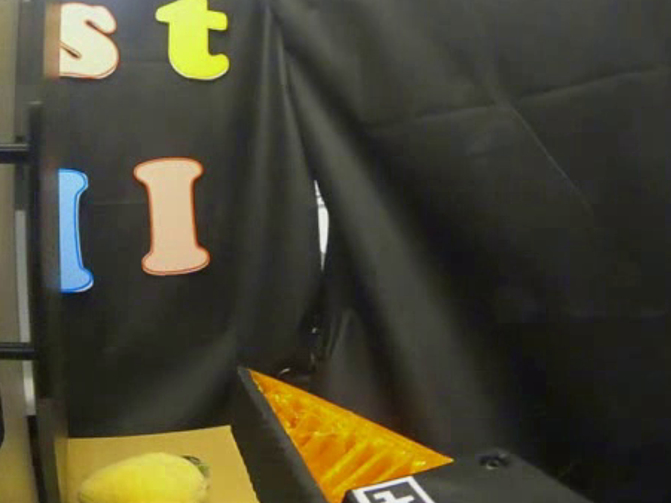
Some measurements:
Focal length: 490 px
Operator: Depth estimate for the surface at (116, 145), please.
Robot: 100.0 cm
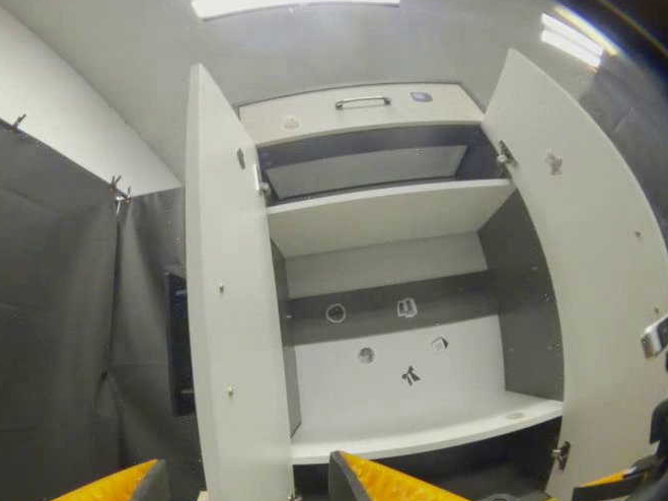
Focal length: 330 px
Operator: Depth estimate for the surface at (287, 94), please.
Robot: 68.1 cm
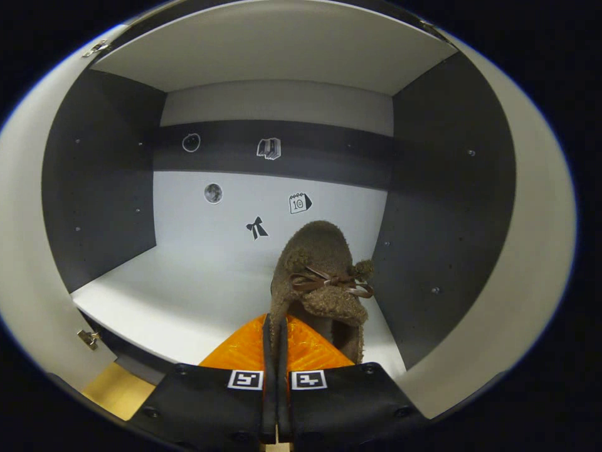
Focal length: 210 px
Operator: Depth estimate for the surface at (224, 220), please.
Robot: 37.8 cm
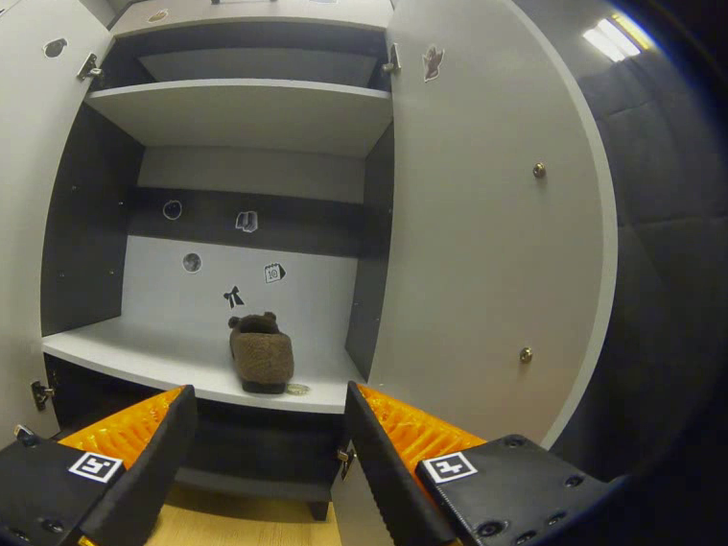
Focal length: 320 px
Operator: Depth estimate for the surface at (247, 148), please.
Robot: 56.1 cm
